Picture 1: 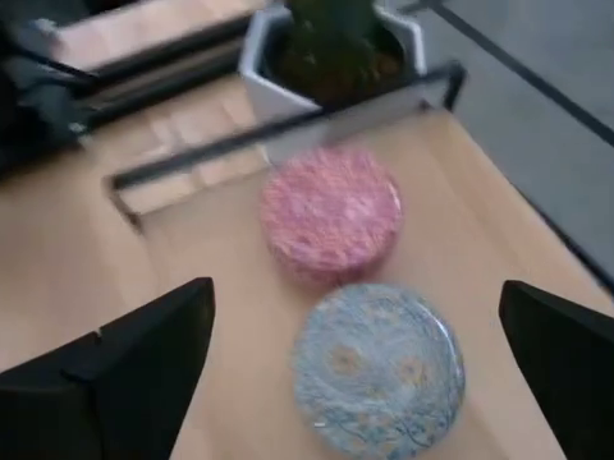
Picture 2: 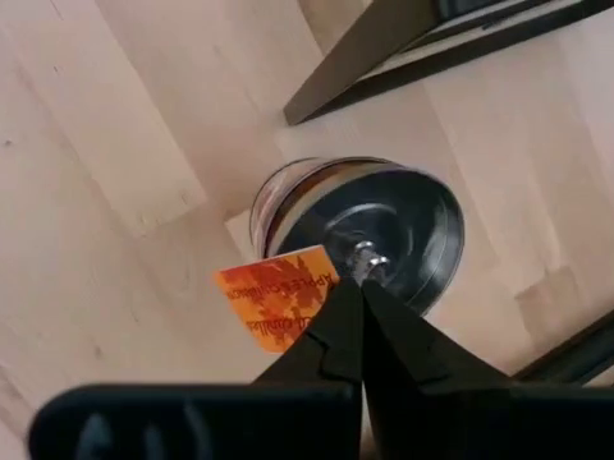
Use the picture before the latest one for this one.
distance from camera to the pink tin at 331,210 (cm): 17
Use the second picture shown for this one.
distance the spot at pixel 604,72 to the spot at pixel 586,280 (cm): 14
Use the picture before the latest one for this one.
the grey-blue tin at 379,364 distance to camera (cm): 14
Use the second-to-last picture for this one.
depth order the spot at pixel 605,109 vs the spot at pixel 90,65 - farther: spot at pixel 605,109
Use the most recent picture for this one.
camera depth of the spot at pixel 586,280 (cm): 28
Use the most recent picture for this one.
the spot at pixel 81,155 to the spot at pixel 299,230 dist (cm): 14
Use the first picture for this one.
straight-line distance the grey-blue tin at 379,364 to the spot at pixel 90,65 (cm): 50
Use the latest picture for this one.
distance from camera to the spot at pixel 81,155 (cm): 22
